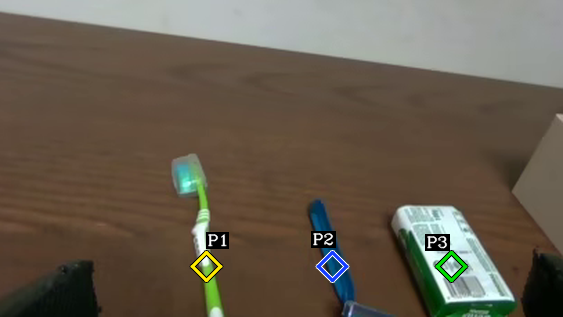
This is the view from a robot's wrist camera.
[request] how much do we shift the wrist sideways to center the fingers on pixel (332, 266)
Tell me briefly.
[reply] Looks like 0.021 meters right.
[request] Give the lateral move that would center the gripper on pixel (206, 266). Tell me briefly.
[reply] Maybe 0.060 meters left.
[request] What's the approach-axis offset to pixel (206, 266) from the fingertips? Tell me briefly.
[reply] 0.145 meters along the approach axis.
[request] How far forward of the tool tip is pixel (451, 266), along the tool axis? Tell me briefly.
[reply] Around 0.158 meters forward.
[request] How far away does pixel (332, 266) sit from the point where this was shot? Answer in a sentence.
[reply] The depth is 0.308 meters.
